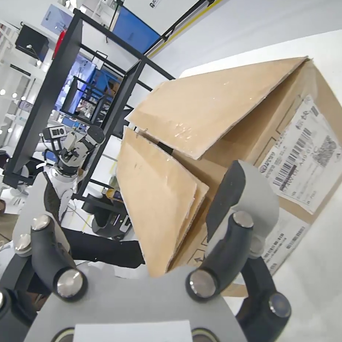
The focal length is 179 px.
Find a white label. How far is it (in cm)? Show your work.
Position in the image: (304, 147)
Edges: (282, 197), (330, 126)
Span in pixels = √((330 - 282)² + (197 - 126)²) = 86 px
Real span ≈ 8.1 cm
Depth = focal length · real span / span in pixels = 179 · 8.1 / 86 = 16.9 cm
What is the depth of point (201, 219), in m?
0.155
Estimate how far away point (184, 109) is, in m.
0.224
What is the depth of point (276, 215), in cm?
7.5
